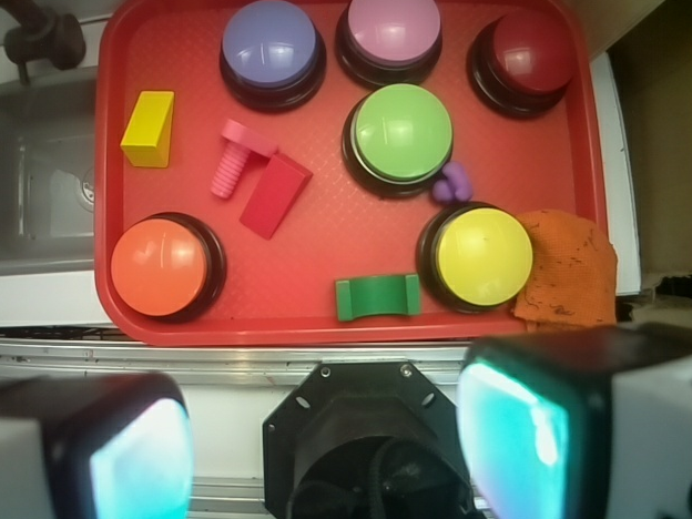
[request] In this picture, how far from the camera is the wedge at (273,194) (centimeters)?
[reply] About 28 cm
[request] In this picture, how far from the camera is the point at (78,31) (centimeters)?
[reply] About 28 cm
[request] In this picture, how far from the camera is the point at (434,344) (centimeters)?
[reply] About 28 cm
